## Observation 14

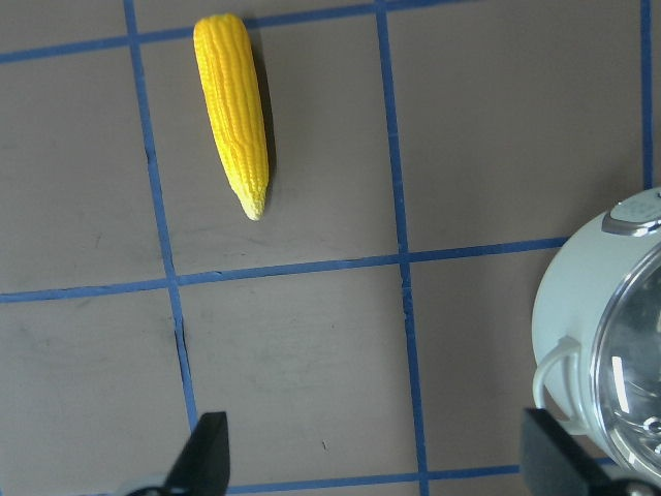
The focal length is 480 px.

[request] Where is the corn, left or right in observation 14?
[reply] Left
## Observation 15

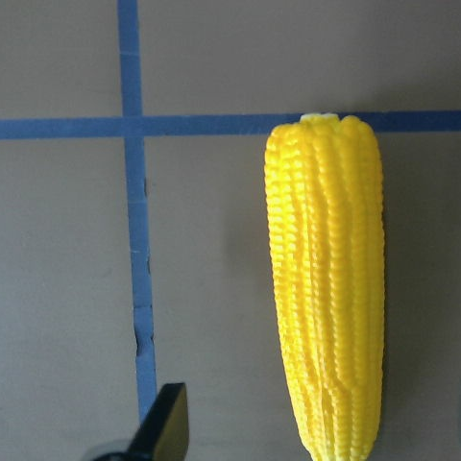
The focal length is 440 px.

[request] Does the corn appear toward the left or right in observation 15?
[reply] Right
